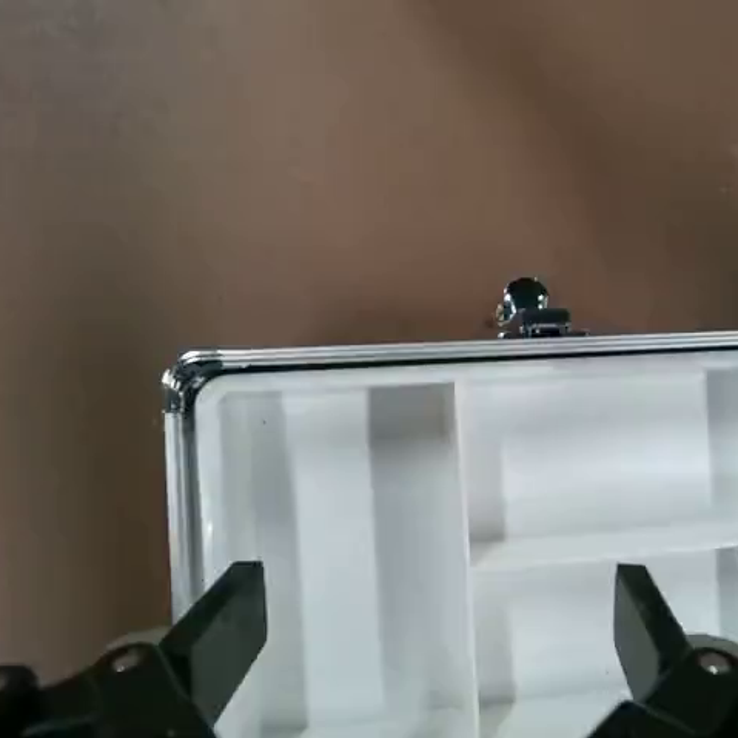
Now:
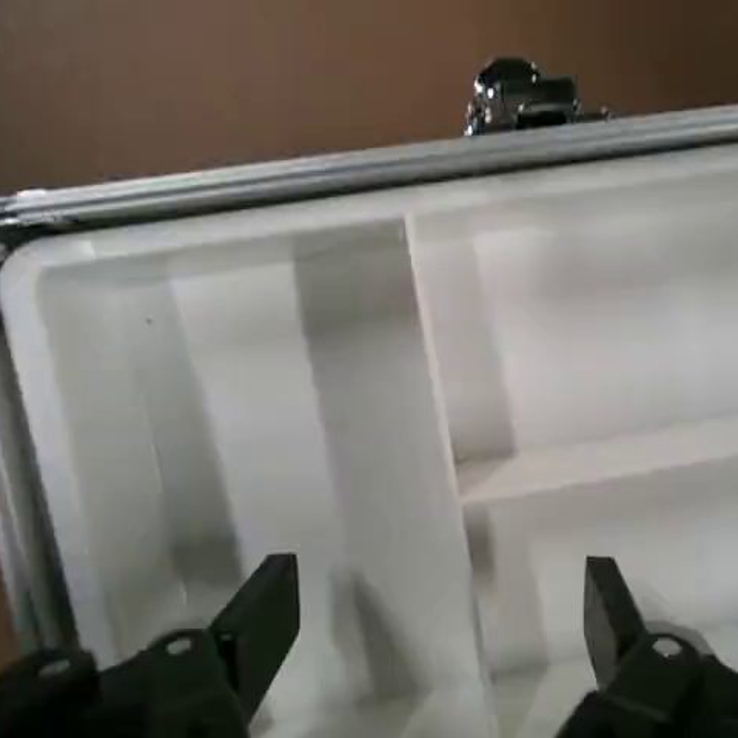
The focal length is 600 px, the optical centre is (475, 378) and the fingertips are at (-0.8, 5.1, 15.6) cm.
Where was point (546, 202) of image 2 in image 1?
[552, 377]
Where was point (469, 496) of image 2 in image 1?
[476, 567]
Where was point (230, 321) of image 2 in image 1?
[320, 430]
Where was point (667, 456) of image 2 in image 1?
[612, 552]
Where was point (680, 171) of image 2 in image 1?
[640, 366]
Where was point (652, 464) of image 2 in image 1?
[604, 554]
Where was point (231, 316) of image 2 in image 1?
[321, 427]
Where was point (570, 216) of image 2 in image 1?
[566, 386]
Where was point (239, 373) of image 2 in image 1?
[321, 466]
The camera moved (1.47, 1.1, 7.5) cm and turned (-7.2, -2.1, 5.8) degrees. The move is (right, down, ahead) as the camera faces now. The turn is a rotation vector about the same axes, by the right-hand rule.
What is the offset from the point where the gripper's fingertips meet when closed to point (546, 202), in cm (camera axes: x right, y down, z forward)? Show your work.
In image 1: (552, 377)
Lens distortion: small
With the camera's turn undone = (552, 377) rotated by (7.2, 2.1, -5.8) degrees = (571, 292)
Disparity in y = 292 - 202 = 90 px
Pixels from centre = 292 - 378 = -86 px
Depth = (focal length × move down - pixels from centre × move ahead) / disparity = (600 × 1.1 - (-86) × 7.5) / 90 = (660 - (-645)) / 90 = 1305 / 90 = 14.5 cm
Right of the camera = (x - centre x) × depth / focal length = (546 - 475) × 14.5 / 600 = 1.7 cm
Down from the camera = (y - centre y) × depth / focal length = (202 - 378) × 14.5 / 600 = -4.3 cm
Offset = (right, down, depth) - fingertips = (1.7, -4.3, 14.5) - (-0.8, 5.1, 15.6) = (2.5, -9.4, -1.1) cm
Is that point where the fingertips would close? no
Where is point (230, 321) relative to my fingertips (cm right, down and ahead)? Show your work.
In image 1: (320, 430)
Lens distortion: small
With the camera's turn undone = (320, 430) rotated by (7.2, 2.1, -5.8) degrees = (346, 369)
Disparity in x = 346 - 230 = 116 px
Pixels from centre = 346 - 475 = -129 px
Depth = (focal length × move right - pixels from centre × move ahead) / disparity = (600 × 1.47 - (-129) × 7.5) / 116 = (882 - (-967.5)) / 116 = 1849.5 / 116 = 15.9 cm
Right of the camera = (x - centre x) × depth / focal length = (230 - 475) × 15.9 / 600 = -6.5 cm
Down from the camera = (y - centre y) × depth / focal length = (321 - 378) × 15.9 / 600 = -1.5 cm
Offset = (right, down, depth) - fingertips = (-6.5, -1.5, 15.9) - (-0.8, 5.1, 15.6) = (-5.7, -6.6, 0.3) cm
Is that point where the fingertips would close? no
